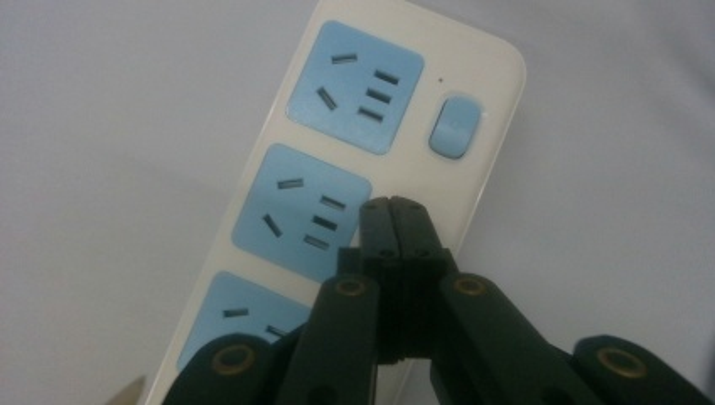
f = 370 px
What's the depth to point (540, 108), in centimetres?
Answer: The depth is 14.1 cm.
Quick one: point (594, 358) or point (145, 346), which is farther out from the camera?
Answer: Point (145, 346) is further.
Give the depth of point (63, 100) relative to the camera. Use centimetres.
Answer: That's 14.6 cm.
I'm wondering how far point (650, 32) is from point (660, 294). Use centimetres.
Answer: Roughly 10.0 cm in a straight line.
Estimate depth: point (650, 32). Use centimetres.
Answer: Point (650, 32) sits about 14.1 cm away.
what depth is point (660, 294) at
Use centimetres.
Answer: Somewhere near 13.6 cm.
If I'm looking through this camera, how far away is point (129, 243), in centimetres?
Answer: That's 14.3 cm.
